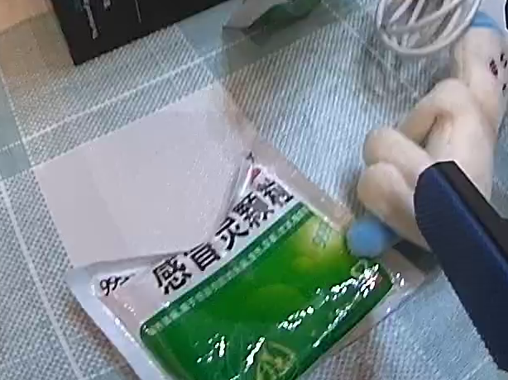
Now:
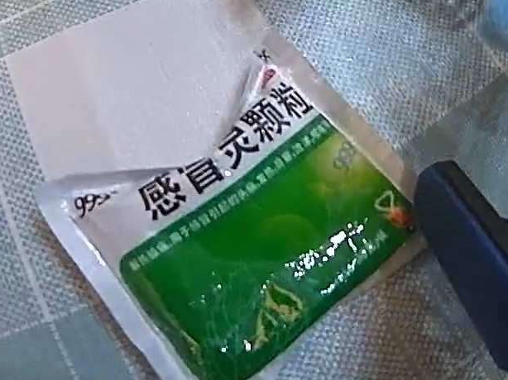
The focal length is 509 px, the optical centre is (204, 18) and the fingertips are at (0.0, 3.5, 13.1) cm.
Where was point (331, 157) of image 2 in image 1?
[310, 236]
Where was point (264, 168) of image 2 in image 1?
[254, 248]
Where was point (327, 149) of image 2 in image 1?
[306, 230]
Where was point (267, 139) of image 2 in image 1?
[255, 225]
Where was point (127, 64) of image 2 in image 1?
[137, 170]
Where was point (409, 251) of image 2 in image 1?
[386, 306]
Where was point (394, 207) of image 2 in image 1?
[369, 272]
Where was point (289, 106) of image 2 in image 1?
[273, 198]
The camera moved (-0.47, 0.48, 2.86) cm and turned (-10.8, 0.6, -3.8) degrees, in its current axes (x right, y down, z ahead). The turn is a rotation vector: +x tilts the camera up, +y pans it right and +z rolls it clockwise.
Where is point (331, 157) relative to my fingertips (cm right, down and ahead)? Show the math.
Same point in image 1: (310, 236)
Lens distortion: significant, but it mostly cancels in the depth
Corrected for the turn = (310, 236) rotated by (10.8, -0.6, 3.8) degrees = (288, 135)
Disparity in x = 288 − 331 = -43 px
Pixels from centre = 288 − 204 = 84 px
Depth = (focal length × move right − pixels from centre × move ahead) ÷ disparity = (509 × (-0.47) − 84 × 2.86) ÷ (-43) = (-239.23 − 240.24) ÷ (-43) = -479.47 ÷ (-43) = 11.2 cm
Right of the camera ≈ 2.9 cm
Down from the camera ≈ 3.2 cm
Offset = (right, down, depth) − fingertips = (2.9, 3.2, 11.2) − (0.0, 3.5, 13.1) = (2.9, -0.3, -1.9) cm
Between the fingers? maybe
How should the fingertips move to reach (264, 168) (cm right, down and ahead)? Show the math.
Same point in image 1: (254, 248)
Lens distortion: significant, but it mostly cancels in the depth
Corrected for the turn = (254, 248) rotated by (10.8, -0.6, 3.8) degrees = (234, 143)
Disparity in x = 234 − 264 = -30 px
Pixels from centre = 234 − 204 = 30 px
Depth = (focal length × move right − pixels from centre × move ahead) ÷ disparity = (509 × (-0.47) − 30 × 2.86) ÷ (-30) = (-239.23 − 85.8) ÷ (-30) = -325.03 ÷ (-30) = 10.8 cm
Right of the camera = (x − centre x) × depth ÷ focal length = (264 − 204) × 10.8 ÷ 509 = 1.3 cm
Down from the camera = (y − centre y) × depth ÷ focal length = (168 − 18) × 10.8 ÷ 509 = 3.2 cm
Offset = (right, down, depth) − fingertips = (1.3, 3.2, 10.8) − (0.0, 3.5, 13.1) = (1.3, -0.3, -2.3) cm
Between the fingers? yes
